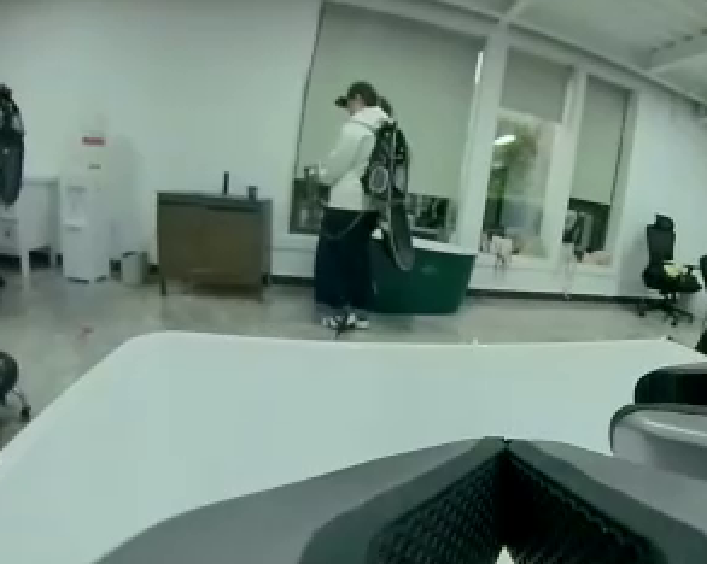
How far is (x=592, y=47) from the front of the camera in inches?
102.30

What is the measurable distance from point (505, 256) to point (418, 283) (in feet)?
3.884

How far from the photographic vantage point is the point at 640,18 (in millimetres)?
2056

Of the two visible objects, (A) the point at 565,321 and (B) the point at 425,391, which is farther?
(A) the point at 565,321

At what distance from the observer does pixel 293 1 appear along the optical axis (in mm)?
2845

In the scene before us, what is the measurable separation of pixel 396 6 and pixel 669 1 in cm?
234.9

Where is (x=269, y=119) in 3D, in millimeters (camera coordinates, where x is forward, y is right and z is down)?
(3100, -769, -1342)

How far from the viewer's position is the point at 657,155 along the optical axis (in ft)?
9.895

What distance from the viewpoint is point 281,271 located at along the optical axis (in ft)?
11.144

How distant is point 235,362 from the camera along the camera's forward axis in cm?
75.9

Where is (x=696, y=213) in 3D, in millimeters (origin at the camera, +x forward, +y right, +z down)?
(3137, 4146, -877)

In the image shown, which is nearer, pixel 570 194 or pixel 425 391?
pixel 425 391

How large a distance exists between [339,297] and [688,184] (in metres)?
4.269

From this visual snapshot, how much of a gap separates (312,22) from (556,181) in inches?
108.79

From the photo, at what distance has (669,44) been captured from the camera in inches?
86.61

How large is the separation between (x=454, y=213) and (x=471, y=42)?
168.5cm

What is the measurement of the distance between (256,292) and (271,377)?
237.8 cm

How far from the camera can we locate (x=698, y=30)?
178.3 cm

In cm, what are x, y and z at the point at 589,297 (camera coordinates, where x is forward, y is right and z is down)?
(344.6, 255.8, 20.1)

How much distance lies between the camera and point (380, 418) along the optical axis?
620 mm

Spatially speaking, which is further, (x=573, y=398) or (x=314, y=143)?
(x=314, y=143)
